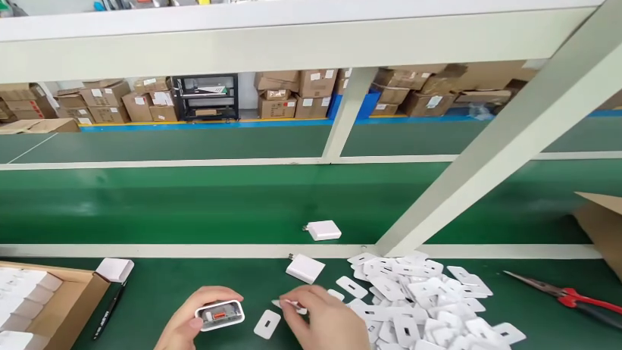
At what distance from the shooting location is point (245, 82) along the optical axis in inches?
116.78

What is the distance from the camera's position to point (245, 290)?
380mm

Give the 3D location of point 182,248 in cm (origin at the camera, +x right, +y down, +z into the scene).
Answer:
(-26.3, 20.3, 44.0)

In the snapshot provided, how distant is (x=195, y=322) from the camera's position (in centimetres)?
20.0

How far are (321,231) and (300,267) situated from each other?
0.124 metres

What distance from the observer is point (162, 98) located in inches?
106.72

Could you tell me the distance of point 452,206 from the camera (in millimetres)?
406

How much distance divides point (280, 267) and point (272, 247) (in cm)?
6.0

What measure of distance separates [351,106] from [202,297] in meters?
0.681

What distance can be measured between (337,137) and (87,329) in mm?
824

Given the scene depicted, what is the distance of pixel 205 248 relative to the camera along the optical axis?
1.479 ft

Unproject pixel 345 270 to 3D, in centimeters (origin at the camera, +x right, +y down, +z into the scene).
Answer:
(6.5, 23.6, 46.5)

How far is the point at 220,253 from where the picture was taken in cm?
43.9

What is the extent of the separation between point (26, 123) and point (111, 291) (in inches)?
63.48

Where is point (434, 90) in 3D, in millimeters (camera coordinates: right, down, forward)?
(1318, -1247, 3697)

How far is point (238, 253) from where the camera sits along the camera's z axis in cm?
44.8

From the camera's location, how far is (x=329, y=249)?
1.659 feet

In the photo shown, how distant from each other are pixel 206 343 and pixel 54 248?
42.8 centimetres
